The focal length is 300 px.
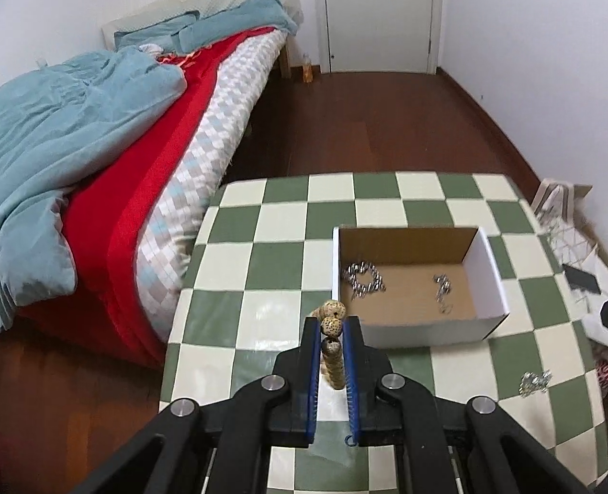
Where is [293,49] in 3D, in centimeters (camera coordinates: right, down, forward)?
(-11.2, -148.2, 185.1)

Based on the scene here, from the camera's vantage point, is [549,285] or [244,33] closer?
[549,285]

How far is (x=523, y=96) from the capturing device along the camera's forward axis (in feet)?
3.116

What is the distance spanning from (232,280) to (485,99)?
1716 millimetres

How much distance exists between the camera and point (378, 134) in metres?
1.363

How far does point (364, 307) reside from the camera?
13.38 inches

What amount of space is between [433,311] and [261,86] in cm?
99.2

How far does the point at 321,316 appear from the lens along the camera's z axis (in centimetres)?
13.2

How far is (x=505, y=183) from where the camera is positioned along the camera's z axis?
44.8 centimetres

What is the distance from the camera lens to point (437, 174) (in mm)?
474

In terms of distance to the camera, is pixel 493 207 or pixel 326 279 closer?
pixel 326 279

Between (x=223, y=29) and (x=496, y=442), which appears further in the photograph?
(x=223, y=29)

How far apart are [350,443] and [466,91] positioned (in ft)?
6.688

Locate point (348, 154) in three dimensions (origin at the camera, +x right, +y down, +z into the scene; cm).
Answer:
(19.8, -42.0, 127.4)

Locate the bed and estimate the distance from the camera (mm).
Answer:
[88,153], 485 mm

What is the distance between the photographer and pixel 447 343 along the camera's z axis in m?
0.292

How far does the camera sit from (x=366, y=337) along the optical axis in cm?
27.8

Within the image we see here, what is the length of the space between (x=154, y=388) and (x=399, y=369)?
746 mm
